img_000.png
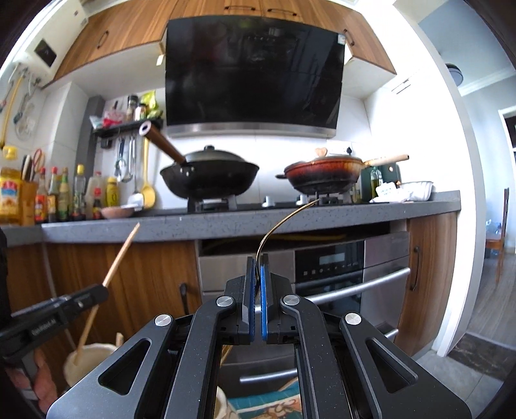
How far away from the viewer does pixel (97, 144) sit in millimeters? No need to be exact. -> 815 mm
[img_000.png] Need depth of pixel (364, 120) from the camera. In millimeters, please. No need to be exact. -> 1113 mm
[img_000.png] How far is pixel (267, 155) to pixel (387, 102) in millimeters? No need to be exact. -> 849 mm
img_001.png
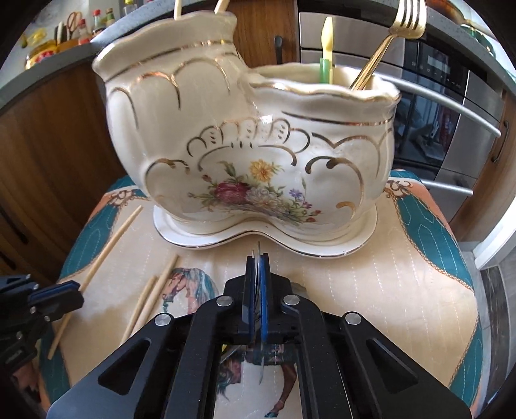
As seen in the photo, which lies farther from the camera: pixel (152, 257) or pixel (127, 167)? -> pixel (152, 257)
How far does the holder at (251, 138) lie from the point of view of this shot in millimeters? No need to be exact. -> 83 mm
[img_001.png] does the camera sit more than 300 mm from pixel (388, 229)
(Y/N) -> N
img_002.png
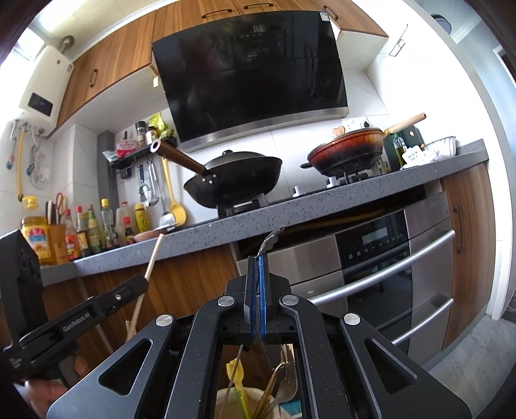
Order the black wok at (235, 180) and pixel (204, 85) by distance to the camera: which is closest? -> the black wok at (235, 180)
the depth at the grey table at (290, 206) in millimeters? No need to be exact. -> 349 mm
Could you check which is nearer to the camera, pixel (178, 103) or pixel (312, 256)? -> pixel (312, 256)
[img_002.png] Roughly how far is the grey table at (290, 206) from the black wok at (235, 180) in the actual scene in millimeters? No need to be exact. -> 273 mm
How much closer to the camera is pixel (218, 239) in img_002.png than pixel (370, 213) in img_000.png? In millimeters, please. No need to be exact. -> 71 mm
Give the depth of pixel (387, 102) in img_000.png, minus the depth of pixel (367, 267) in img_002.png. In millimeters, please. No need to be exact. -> 522 mm
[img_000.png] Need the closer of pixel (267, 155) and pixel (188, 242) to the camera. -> pixel (188, 242)
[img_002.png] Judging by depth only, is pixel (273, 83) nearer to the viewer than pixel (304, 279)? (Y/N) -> N
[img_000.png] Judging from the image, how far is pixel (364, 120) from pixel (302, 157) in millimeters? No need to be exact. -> 597 mm
